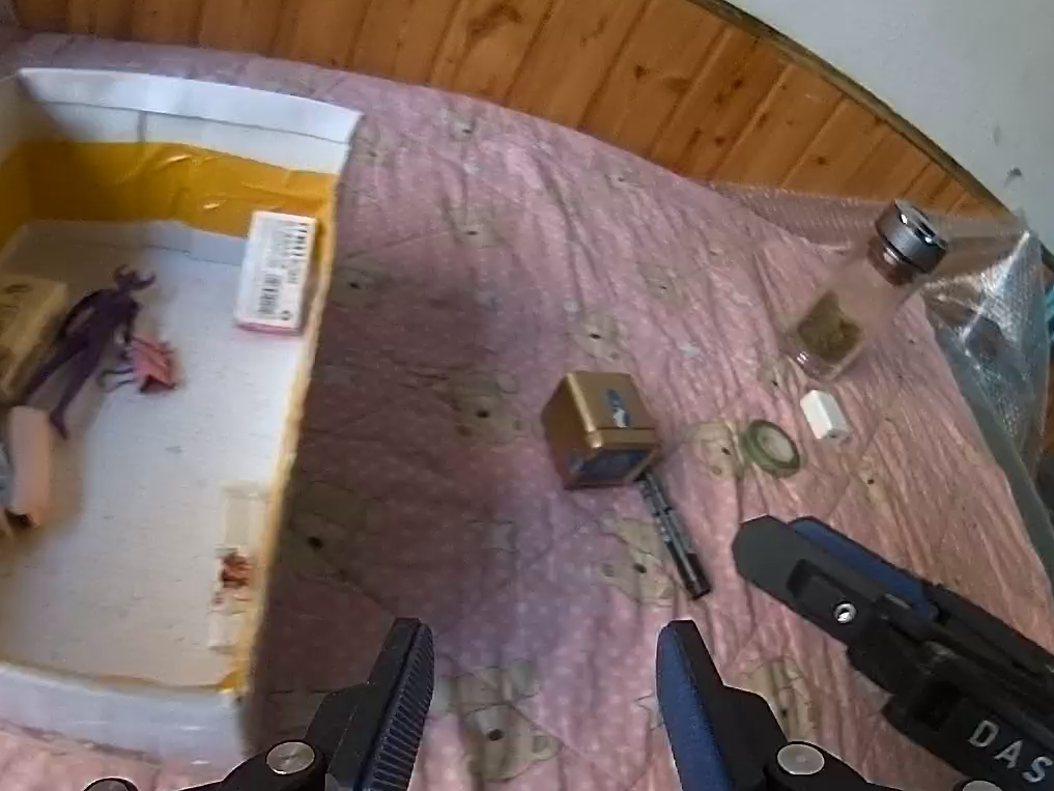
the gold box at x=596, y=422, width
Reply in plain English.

I'd put it at 2.4 inches.

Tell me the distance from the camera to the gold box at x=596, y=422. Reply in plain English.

13.5 inches or so.

